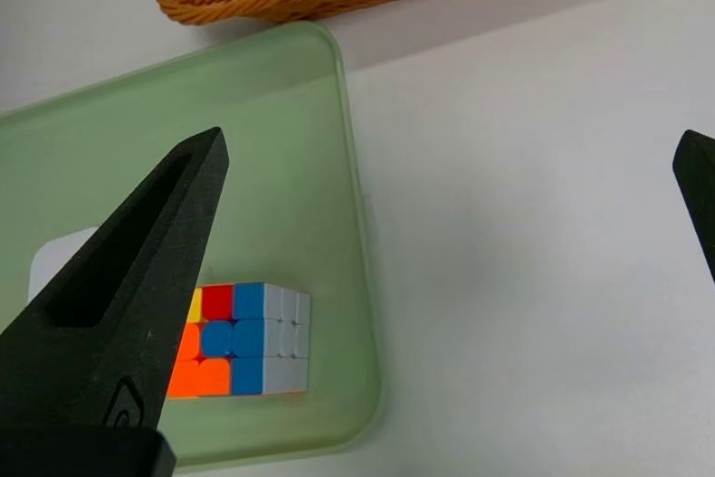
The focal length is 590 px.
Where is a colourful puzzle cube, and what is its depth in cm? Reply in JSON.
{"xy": [242, 358], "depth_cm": 29.3}
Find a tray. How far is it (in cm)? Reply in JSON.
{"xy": [16, 179], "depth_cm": 44.1}
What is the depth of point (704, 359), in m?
0.287
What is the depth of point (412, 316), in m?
0.333
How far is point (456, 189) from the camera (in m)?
0.346
